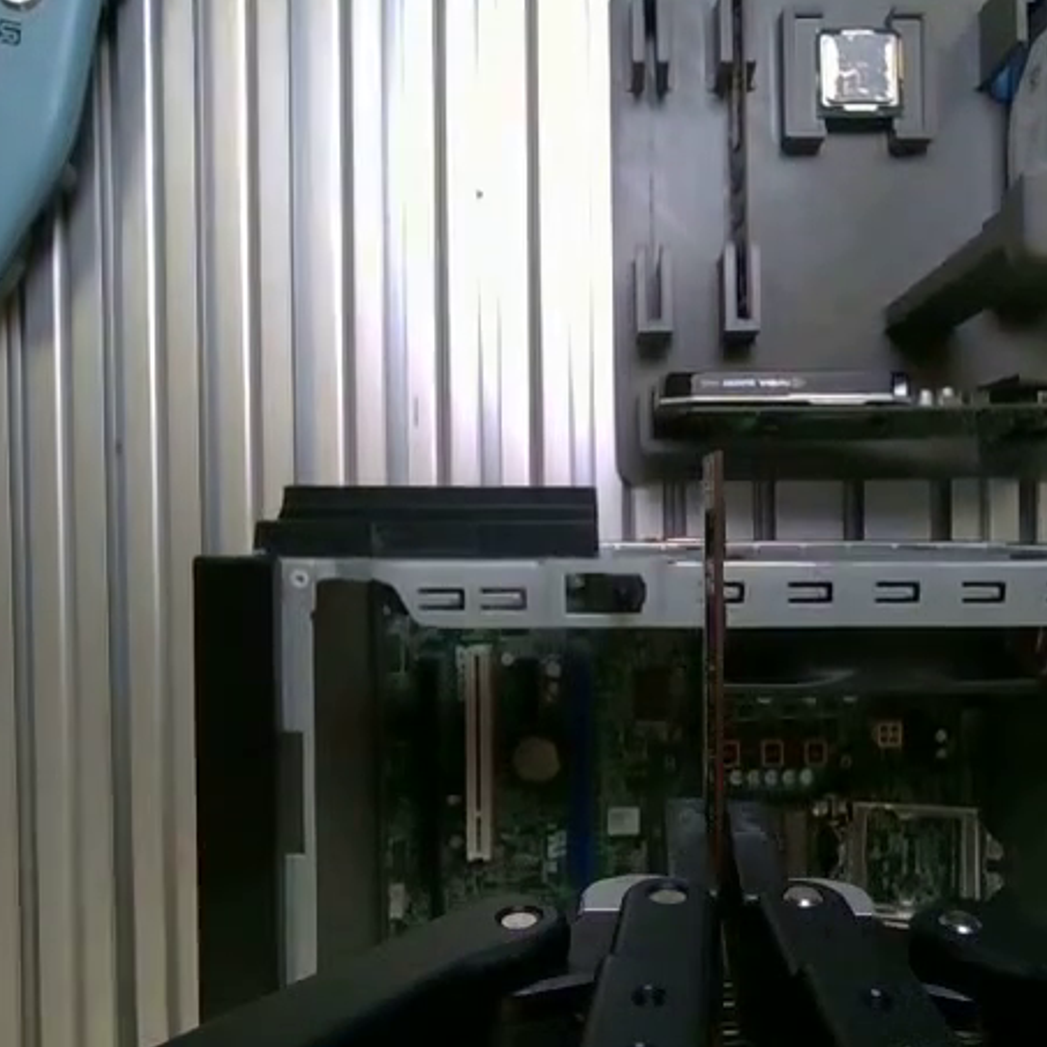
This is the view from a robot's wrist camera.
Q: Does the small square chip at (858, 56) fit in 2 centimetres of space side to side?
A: No.
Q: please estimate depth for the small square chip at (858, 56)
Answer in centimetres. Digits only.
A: 37.8
